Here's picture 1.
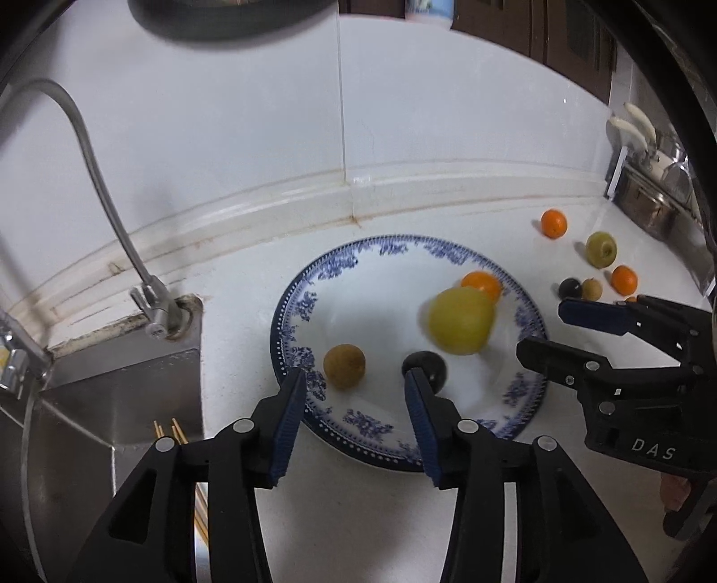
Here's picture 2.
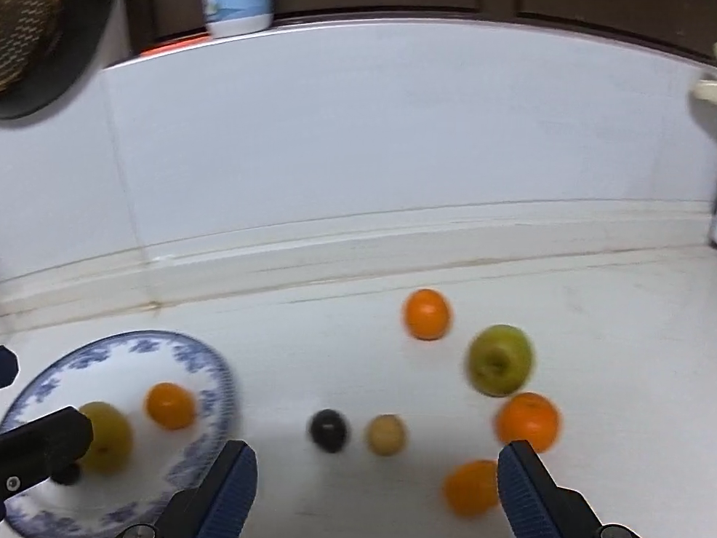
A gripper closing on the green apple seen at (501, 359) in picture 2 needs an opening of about 1.9 in.
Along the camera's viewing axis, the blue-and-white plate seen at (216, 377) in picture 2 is 12.7 in out.
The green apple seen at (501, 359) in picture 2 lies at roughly 11.5 in from the camera.
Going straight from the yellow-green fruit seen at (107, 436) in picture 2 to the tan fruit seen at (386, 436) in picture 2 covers 7.1 in.
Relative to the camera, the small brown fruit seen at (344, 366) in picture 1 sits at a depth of 6.6 in.
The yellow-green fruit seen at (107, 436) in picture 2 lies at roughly 9.6 in from the camera.
